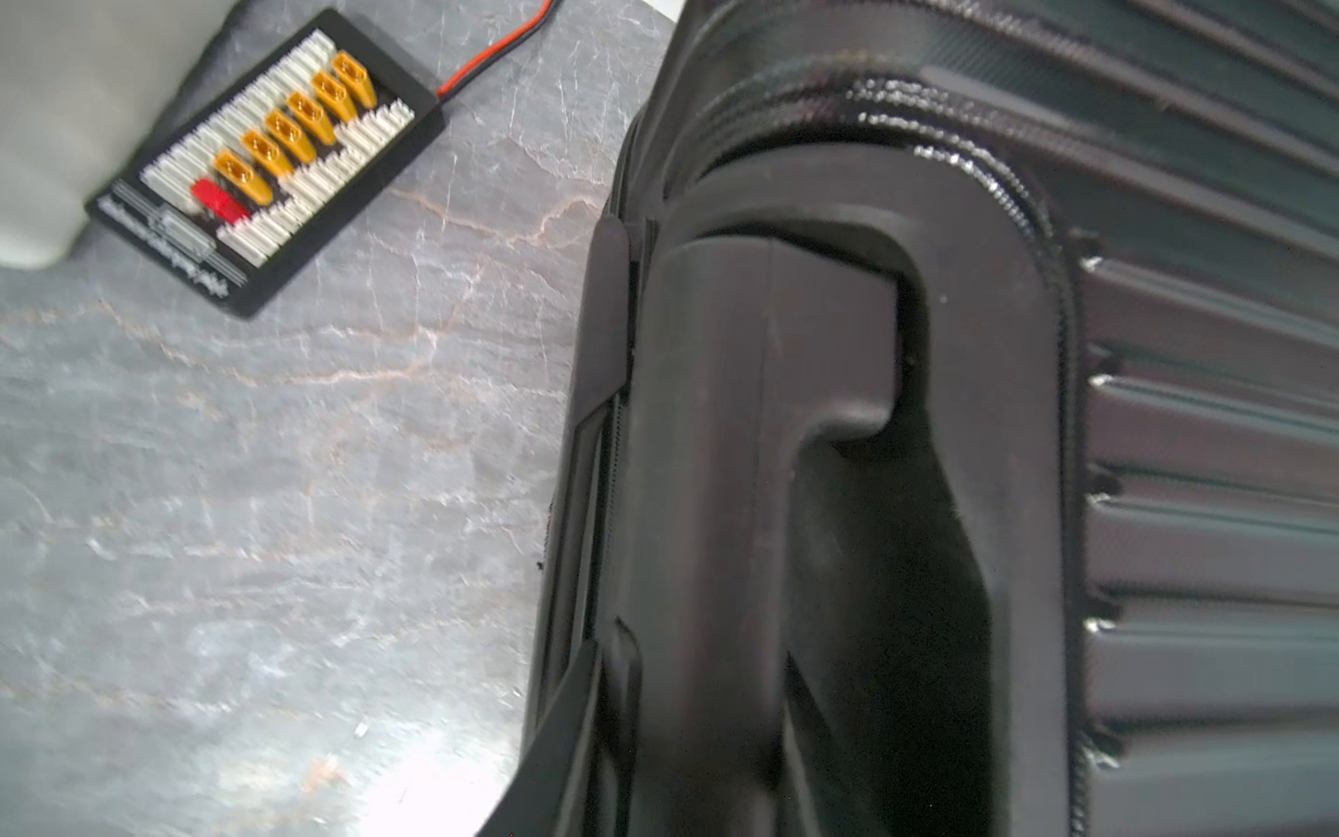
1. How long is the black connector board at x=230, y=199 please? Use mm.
139
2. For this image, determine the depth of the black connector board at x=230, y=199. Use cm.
20.9
